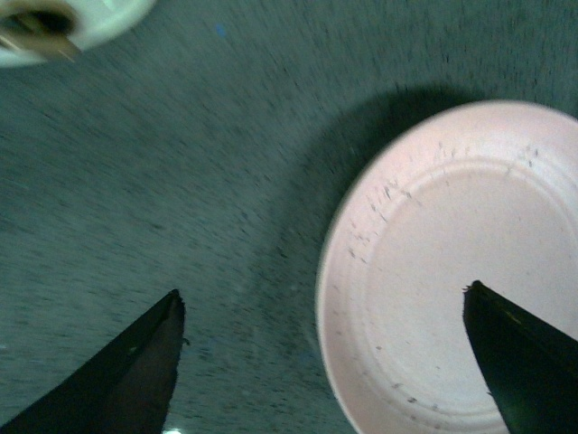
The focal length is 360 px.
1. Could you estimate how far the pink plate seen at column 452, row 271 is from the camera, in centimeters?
23.4 centimeters
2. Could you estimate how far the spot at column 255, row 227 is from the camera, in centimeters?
22.5 centimeters
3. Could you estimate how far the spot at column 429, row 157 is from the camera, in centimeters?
22.3 centimeters
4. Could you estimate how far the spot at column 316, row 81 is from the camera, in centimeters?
23.2 centimeters
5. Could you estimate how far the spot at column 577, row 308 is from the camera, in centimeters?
24.9 centimeters
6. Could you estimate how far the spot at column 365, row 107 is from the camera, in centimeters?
23.7 centimeters
